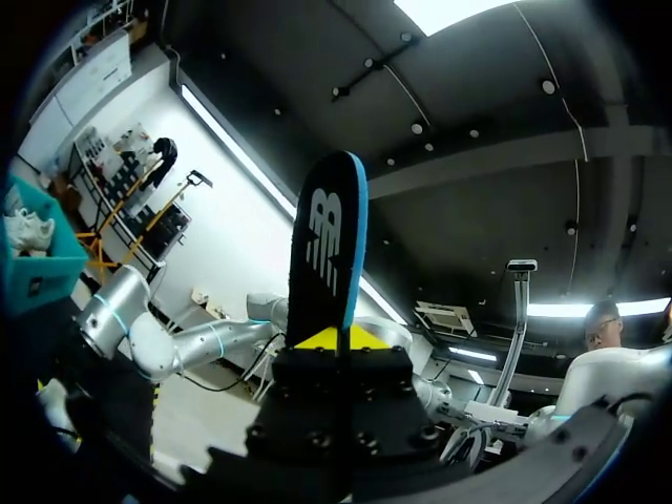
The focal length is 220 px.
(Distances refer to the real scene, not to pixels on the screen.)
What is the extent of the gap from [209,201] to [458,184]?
323.8cm

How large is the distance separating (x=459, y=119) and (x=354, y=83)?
1.16m

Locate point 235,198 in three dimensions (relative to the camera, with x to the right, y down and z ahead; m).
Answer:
(-1.512, -0.697, 2.883)

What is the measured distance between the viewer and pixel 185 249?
7.962 feet

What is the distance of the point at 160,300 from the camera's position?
2.19m

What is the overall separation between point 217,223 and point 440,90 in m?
3.07

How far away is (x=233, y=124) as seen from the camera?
2.54 m

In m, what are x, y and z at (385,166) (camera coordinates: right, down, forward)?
(0.539, -0.968, 2.488)

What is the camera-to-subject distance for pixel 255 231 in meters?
3.03

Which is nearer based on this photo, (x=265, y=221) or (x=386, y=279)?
(x=265, y=221)

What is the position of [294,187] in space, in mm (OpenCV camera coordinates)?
(-668, -868, 3077)

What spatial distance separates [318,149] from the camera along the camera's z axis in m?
3.10

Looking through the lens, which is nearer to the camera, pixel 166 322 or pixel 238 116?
pixel 166 322

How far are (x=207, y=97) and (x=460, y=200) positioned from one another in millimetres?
3828

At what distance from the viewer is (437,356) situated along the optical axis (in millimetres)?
5370

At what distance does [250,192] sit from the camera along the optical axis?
302.4 cm

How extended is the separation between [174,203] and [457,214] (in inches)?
147.46

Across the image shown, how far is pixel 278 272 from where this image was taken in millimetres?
3188

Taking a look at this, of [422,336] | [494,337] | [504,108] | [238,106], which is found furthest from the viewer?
[422,336]

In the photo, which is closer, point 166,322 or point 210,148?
point 166,322

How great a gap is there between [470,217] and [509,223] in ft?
1.80

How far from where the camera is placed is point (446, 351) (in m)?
4.85

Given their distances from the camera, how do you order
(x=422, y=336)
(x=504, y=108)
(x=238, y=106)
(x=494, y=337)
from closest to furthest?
(x=504, y=108) → (x=238, y=106) → (x=494, y=337) → (x=422, y=336)
